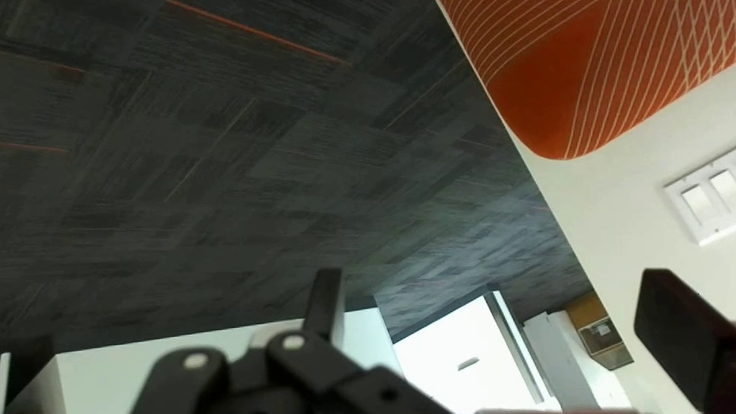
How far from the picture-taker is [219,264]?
244.9 centimetres

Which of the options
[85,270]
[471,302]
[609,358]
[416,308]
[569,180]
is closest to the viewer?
[569,180]

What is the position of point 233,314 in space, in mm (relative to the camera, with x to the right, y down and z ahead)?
(-746, 599, 3046)

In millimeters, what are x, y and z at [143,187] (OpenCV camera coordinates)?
(-709, -60, 1758)

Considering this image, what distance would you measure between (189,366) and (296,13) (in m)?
1.36

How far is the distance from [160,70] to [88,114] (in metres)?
0.23

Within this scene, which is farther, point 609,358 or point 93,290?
point 609,358

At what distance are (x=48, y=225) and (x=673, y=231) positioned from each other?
1744 mm

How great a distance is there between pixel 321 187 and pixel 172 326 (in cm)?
130.6

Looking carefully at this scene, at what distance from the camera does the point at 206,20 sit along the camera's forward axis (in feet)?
4.20

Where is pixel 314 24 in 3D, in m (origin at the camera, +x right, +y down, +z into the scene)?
(-0.134, -0.464, 1.415)

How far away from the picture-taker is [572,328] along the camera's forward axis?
605.1 cm

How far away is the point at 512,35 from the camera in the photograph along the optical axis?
0.77 meters

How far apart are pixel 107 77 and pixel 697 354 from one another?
1.43 m

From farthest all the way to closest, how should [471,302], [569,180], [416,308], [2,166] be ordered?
[471,302] > [416,308] > [2,166] > [569,180]

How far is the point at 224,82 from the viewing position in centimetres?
147.3

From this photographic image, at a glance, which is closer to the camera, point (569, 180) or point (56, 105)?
point (569, 180)

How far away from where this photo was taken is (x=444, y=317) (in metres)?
5.11

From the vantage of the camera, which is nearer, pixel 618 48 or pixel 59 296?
pixel 618 48

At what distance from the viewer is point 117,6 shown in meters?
1.17

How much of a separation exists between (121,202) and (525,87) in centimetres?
144.3

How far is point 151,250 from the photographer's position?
2124mm

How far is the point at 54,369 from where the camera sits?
257.4cm
